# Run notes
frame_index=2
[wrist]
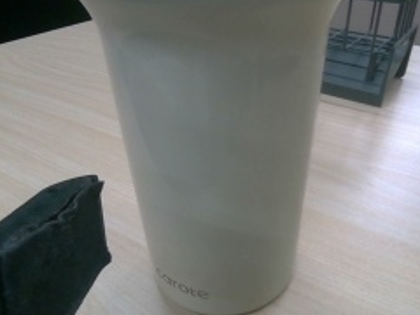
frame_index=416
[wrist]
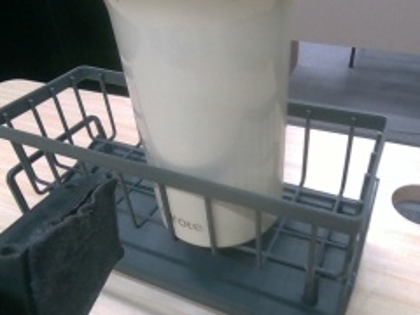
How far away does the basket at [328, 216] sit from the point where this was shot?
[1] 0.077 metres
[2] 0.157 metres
2
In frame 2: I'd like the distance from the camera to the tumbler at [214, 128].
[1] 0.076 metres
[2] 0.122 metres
2
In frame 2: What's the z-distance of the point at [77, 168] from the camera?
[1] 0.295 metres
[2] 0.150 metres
1
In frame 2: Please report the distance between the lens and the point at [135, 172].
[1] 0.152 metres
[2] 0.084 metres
1
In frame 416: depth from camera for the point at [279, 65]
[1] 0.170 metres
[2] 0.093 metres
1
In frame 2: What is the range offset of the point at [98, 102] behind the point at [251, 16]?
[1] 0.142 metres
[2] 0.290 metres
2
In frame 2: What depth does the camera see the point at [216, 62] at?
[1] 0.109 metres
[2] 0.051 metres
1
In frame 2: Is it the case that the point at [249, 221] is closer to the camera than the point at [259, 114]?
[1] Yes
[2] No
2
